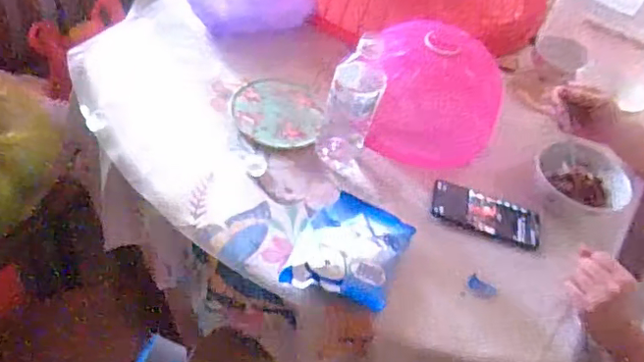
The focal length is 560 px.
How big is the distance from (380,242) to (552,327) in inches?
9.33

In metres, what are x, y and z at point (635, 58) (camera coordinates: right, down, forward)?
(0.580, -0.228, 1.185)

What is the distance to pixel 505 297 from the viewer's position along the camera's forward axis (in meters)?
0.773

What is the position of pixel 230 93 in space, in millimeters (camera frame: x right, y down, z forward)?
(-152, -141, 900)

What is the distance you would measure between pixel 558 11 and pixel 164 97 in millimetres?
832

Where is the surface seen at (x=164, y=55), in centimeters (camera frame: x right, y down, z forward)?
(-28.5, -22.6, 98.2)

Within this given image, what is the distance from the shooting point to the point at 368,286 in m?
0.690

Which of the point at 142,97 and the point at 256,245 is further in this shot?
the point at 142,97

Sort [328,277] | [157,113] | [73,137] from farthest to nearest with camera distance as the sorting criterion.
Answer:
1. [73,137]
2. [157,113]
3. [328,277]

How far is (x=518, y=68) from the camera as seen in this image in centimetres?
114.2

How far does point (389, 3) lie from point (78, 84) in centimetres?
57.8

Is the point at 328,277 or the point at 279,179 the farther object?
the point at 279,179

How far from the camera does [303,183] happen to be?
82.5cm

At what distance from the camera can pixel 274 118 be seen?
878 mm

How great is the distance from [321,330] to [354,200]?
0.183 meters

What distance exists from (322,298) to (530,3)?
723mm

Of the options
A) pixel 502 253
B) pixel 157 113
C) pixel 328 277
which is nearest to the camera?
pixel 328 277

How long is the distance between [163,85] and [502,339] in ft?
2.163

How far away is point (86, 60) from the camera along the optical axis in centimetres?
91.8

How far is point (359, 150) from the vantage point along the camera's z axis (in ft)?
2.822

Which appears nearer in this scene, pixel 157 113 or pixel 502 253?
pixel 502 253

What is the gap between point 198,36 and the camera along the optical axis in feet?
3.312

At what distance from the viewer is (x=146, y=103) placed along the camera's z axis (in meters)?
0.926
